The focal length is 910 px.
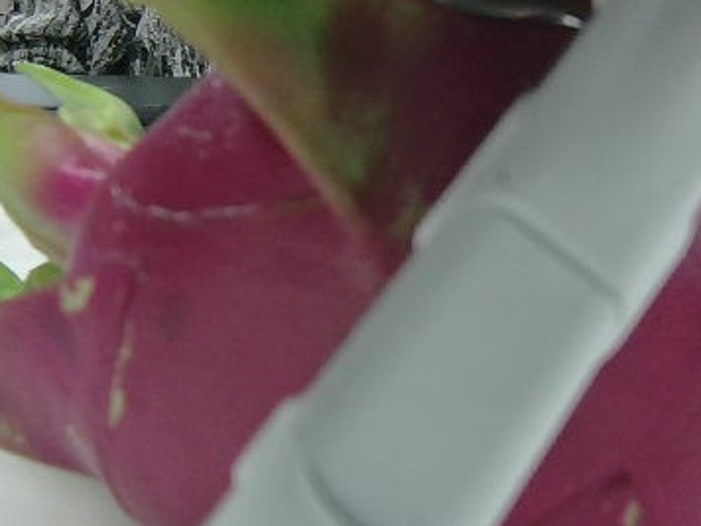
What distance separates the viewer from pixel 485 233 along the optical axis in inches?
2.59

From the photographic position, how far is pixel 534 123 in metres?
0.067

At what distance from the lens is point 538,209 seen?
0.212 feet

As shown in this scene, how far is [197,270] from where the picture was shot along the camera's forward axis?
0.322 feet

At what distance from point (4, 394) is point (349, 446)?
0.080 m

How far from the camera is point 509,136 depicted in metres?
0.068

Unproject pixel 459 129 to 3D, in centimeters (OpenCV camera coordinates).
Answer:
(1.0, -1.3, 8.4)

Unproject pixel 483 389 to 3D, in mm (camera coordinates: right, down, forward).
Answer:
(10, 9, 65)

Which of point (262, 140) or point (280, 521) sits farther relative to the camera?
point (262, 140)

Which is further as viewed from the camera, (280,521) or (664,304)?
(664,304)

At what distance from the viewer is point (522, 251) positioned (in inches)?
2.56

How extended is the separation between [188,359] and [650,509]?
0.174ft

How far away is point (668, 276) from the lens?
0.093 m

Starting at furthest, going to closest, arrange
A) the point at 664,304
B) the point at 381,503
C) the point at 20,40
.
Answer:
the point at 20,40 > the point at 664,304 > the point at 381,503

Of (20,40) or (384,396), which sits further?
(20,40)

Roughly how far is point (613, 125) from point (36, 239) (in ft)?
0.325

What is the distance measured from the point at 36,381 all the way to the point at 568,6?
8.2cm

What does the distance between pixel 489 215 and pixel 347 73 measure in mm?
24

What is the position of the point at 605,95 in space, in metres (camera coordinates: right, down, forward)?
(0.019, -0.012, 0.065)

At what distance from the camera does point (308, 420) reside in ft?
0.224

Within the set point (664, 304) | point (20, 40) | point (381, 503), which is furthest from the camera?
point (20, 40)

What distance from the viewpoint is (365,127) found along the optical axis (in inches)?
3.29
